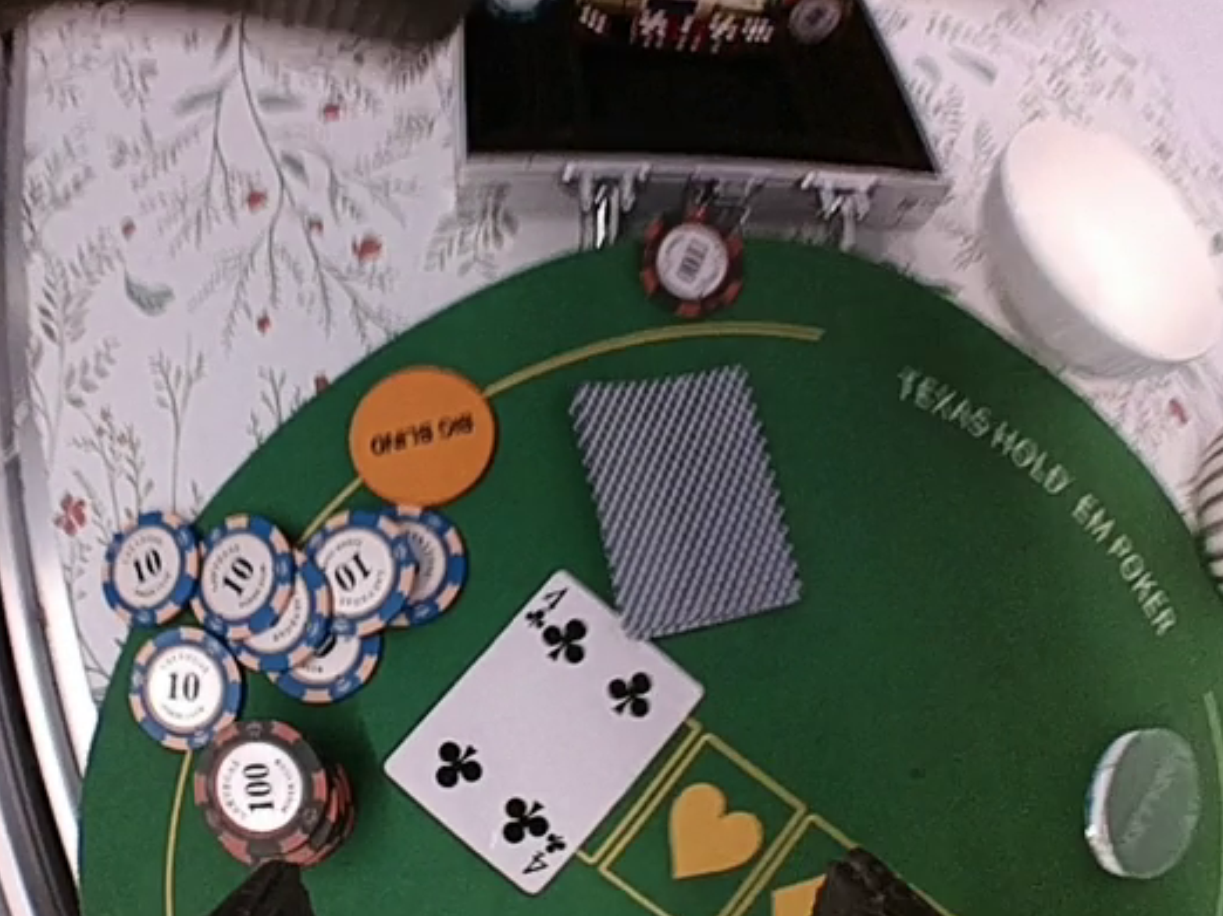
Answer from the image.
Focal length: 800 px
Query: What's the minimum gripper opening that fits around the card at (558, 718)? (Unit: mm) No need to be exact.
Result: 82 mm
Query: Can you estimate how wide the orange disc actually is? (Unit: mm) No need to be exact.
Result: 49 mm
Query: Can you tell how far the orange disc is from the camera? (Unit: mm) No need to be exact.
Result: 263 mm
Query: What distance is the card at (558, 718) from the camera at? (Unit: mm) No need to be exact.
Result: 239 mm
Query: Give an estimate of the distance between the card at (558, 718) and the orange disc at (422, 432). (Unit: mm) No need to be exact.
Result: 103 mm
